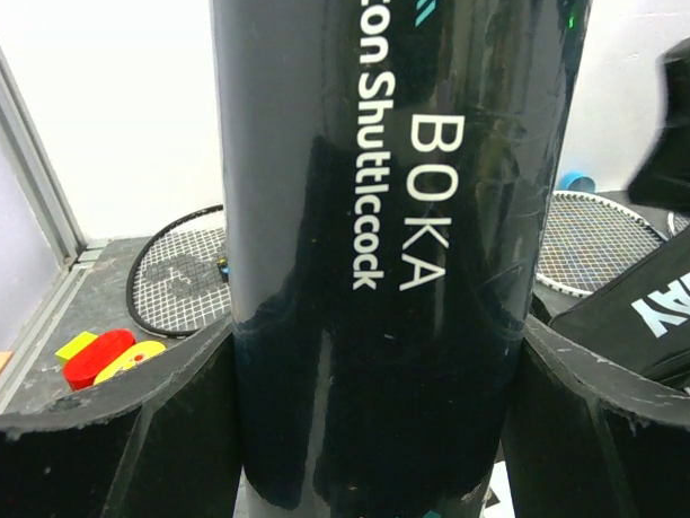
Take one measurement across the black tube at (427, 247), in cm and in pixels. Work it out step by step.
Physical size: about 5.7 cm
Endpoints: (228, 247), (537, 247)
Size in pixels = 537 - 228 = 309 px
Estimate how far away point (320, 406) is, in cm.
8.9
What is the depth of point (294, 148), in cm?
7.4
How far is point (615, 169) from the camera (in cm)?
73.1
